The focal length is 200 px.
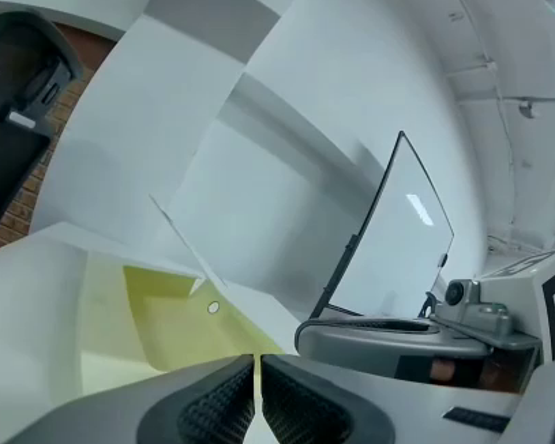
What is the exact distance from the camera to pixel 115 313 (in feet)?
0.55

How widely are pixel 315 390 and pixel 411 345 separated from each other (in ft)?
0.17

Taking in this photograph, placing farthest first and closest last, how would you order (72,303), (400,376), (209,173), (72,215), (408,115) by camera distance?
(408,115)
(209,173)
(72,215)
(72,303)
(400,376)

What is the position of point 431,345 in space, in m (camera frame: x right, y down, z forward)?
(0.075, 0.055, 0.076)

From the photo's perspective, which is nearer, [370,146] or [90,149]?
[90,149]

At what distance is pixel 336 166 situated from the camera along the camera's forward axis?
107.8 cm

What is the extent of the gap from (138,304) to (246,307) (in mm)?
330

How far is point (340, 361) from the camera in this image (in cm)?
8.9

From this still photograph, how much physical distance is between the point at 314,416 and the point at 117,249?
0.61m

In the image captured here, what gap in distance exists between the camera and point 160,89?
519 millimetres

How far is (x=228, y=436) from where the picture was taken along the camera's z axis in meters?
0.06

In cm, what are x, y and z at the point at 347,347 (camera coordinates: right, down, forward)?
(3.6, 6.1, 8.9)

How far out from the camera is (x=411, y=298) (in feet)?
4.05

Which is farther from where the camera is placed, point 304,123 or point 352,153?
point 352,153

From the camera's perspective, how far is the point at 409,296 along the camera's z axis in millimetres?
1211

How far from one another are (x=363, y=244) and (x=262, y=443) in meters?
0.81

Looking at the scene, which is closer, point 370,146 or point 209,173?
point 209,173

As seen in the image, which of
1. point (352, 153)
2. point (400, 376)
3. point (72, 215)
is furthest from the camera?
point (352, 153)

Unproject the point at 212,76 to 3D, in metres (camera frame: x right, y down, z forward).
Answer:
(-0.195, -0.476, 0.588)

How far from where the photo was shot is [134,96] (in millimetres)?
485

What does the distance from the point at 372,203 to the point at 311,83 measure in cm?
56.2

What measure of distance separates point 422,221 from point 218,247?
1138 millimetres

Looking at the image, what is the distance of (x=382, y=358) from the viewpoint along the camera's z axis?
82 millimetres
